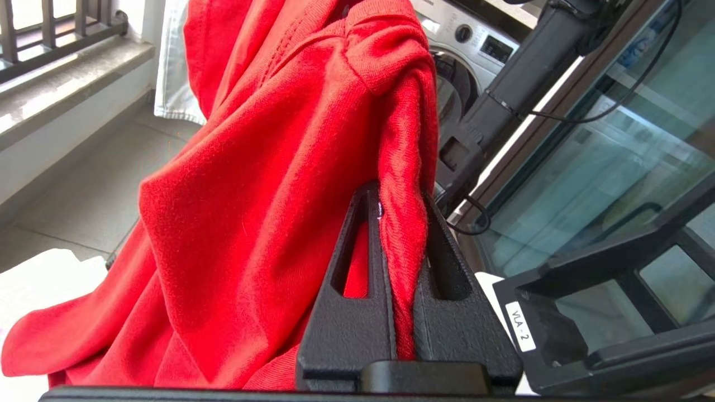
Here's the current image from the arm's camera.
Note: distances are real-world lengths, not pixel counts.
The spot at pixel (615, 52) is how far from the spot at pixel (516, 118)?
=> 1488 mm
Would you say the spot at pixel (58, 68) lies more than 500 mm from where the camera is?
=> Yes
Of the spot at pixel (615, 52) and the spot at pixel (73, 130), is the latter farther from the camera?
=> No
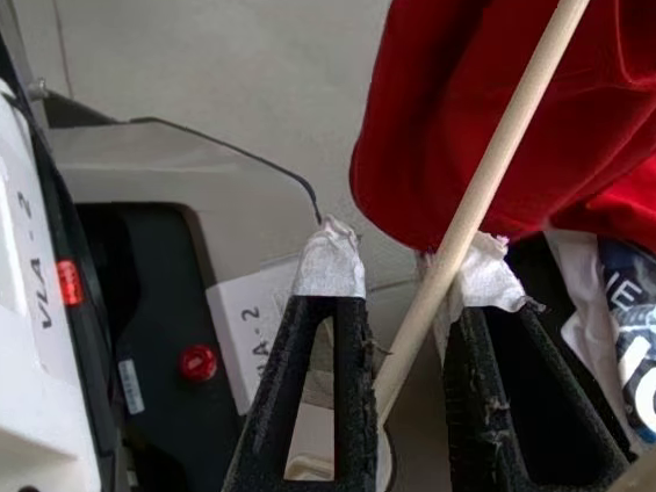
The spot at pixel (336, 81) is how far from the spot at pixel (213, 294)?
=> 440 mm
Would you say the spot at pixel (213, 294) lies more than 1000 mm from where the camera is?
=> No
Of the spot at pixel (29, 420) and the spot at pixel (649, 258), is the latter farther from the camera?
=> Yes
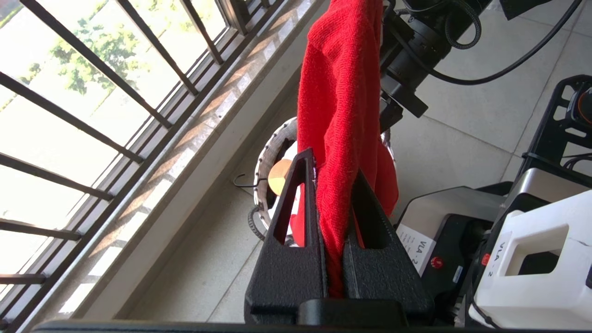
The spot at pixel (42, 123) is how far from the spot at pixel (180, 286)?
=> 686 mm
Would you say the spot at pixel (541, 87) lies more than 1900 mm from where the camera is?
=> No
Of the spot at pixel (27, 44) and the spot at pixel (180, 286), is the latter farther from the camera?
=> Yes
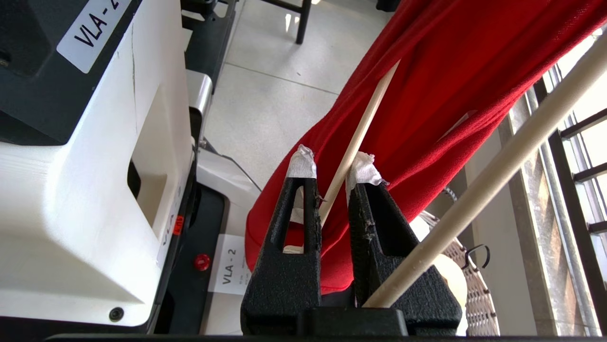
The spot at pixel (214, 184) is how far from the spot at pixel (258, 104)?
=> 489 mm
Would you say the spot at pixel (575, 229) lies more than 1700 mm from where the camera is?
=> No
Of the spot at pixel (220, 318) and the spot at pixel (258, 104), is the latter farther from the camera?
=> Yes
